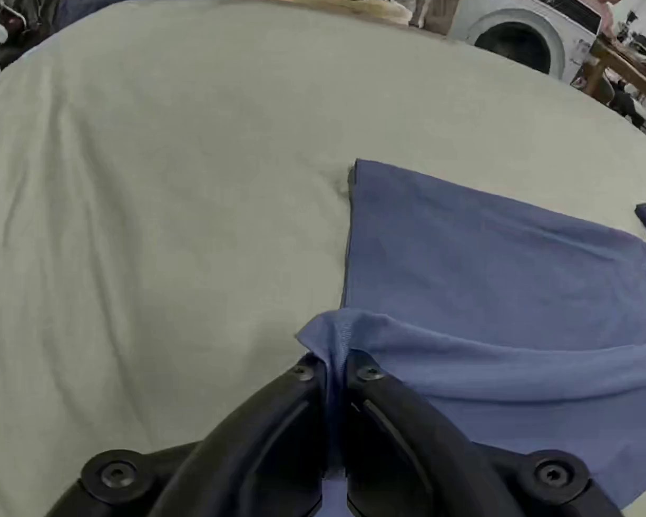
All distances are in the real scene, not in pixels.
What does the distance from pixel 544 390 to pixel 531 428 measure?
0.03 metres

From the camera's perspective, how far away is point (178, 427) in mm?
134

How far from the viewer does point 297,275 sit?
0.615 feet

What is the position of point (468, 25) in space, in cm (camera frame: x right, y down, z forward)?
(50.9, -79.4, 74.3)

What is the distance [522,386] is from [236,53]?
0.48 metres

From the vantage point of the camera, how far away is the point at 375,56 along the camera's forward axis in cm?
39.5

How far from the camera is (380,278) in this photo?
193 millimetres

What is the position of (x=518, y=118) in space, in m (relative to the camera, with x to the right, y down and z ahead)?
(0.302, -0.206, 0.361)

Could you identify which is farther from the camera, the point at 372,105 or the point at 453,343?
the point at 372,105

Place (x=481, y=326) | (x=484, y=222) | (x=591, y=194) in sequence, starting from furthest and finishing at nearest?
1. (x=591, y=194)
2. (x=484, y=222)
3. (x=481, y=326)

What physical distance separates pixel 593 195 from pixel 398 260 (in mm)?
337

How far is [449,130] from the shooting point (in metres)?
0.30

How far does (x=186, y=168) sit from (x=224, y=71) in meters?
0.18

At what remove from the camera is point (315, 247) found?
20.0 centimetres

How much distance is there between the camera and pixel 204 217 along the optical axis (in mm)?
199

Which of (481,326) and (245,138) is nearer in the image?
(481,326)

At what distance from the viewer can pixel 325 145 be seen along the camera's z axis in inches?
10.00

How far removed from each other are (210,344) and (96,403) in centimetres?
8.1

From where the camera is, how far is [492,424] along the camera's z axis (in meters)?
0.14

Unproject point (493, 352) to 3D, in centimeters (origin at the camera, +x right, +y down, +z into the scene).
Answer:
(9.8, 5.7, 15.2)

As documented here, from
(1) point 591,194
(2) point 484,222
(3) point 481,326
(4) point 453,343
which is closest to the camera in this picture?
(4) point 453,343

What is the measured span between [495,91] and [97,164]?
1.884 feet

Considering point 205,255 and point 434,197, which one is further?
point 434,197
